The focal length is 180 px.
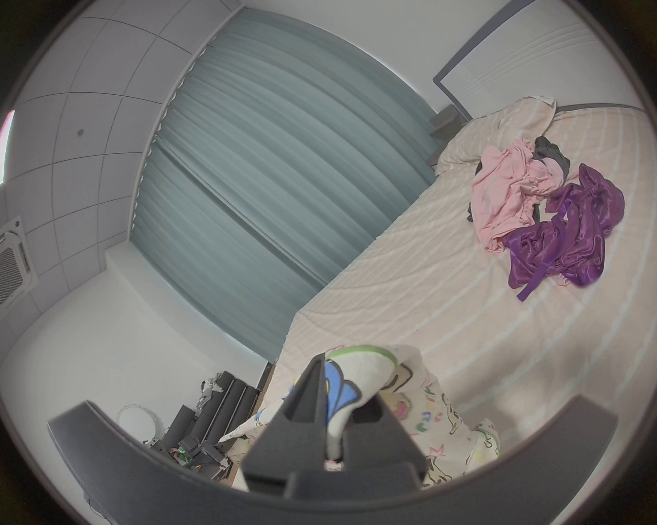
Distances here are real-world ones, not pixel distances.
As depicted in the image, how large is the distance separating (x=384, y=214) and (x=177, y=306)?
266.9 cm

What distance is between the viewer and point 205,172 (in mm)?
1327

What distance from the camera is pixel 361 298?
76.7 cm

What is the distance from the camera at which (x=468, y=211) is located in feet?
1.519

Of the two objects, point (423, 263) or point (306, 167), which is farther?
point (306, 167)

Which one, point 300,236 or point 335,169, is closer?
point 335,169

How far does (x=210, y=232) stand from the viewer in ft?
5.117

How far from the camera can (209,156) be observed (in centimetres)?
126.6

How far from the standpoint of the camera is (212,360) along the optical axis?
5.815ft

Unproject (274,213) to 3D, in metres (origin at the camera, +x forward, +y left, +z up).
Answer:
(1.431, 0.449, 0.419)

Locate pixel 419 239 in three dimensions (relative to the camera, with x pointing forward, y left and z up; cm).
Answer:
(68.4, -38.0, 9.8)

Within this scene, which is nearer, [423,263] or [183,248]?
[423,263]

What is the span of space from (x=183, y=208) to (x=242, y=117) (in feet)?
3.562

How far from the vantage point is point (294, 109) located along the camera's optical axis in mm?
1081

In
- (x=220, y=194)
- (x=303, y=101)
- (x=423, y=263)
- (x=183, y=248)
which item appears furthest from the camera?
(x=183, y=248)

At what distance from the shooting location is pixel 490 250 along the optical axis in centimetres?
34.4

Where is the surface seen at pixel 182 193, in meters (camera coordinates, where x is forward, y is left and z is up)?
(1.429, 1.488, 0.710)

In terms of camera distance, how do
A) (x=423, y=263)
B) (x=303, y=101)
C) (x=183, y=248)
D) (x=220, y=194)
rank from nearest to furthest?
1. (x=423, y=263)
2. (x=303, y=101)
3. (x=220, y=194)
4. (x=183, y=248)

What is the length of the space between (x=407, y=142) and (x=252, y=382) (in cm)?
306.6

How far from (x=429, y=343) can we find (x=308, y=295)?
4.702 feet

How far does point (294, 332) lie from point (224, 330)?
5.081 feet

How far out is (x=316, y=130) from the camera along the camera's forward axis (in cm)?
113.9

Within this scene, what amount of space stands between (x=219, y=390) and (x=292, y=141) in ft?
8.616
